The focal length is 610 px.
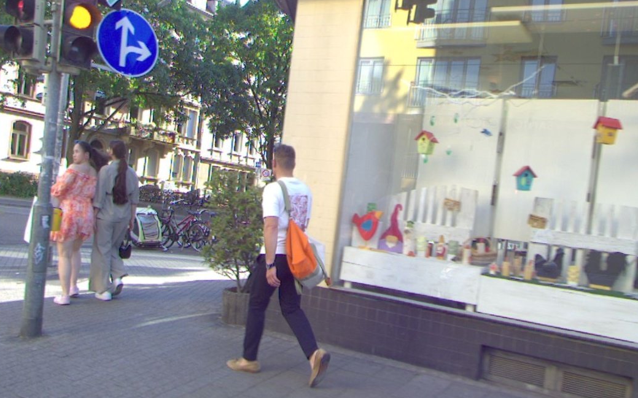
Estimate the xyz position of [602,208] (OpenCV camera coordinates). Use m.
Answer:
(2.35, 0.08, 4.87)

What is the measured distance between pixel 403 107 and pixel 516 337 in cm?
269

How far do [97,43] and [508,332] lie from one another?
4.29m

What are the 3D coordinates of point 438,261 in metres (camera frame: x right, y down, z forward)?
(1.09, 0.55, 5.42)

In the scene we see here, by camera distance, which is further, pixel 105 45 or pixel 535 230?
pixel 105 45

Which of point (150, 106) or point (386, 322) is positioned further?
point (150, 106)

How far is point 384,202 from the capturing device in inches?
247

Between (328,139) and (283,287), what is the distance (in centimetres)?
177

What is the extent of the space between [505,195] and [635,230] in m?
1.19

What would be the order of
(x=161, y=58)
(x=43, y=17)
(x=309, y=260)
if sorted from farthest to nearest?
(x=161, y=58) → (x=43, y=17) → (x=309, y=260)

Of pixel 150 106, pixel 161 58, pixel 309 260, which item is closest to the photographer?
pixel 309 260

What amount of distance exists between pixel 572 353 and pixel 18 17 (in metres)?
5.16

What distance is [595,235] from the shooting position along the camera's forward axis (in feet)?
16.0

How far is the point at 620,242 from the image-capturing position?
15.5 feet

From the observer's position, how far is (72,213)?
21.6 ft

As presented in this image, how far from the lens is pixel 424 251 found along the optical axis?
5.54 metres

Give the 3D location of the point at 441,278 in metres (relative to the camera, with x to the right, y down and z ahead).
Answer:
(1.05, 0.65, 5.07)

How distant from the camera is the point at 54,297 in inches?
279

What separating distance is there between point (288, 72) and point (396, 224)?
1.74 m

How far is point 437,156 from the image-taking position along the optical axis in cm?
587

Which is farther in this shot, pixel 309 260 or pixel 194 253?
pixel 194 253

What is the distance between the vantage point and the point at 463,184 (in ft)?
18.8

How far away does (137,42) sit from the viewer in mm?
5868
